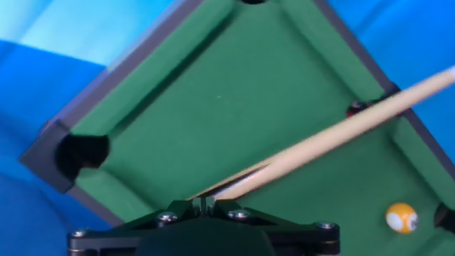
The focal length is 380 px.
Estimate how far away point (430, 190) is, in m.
0.358
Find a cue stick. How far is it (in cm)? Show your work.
Location: (344, 128)
Edges: (328, 127), (337, 146)
Apparent size = √((337 - 328)² + (146 - 127)²) = 21 px
Physical size ≈ 1.6 cm
Depth = focal length · physical size / apparent size = 380 · 1.6 / 21 = 29.0 cm
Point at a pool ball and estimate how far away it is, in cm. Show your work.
Location: (400, 218)
Edges: (401, 202), (401, 233)
Apparent size = 233 - 202 = 31 px
Physical size ≈ 2.6 cm
Depth = focal length · physical size / apparent size = 380 · 2.6 / 31 = 31.9 cm
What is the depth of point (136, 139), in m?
0.289
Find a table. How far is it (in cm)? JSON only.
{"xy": [217, 95], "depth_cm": 29.5}
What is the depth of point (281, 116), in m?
0.310
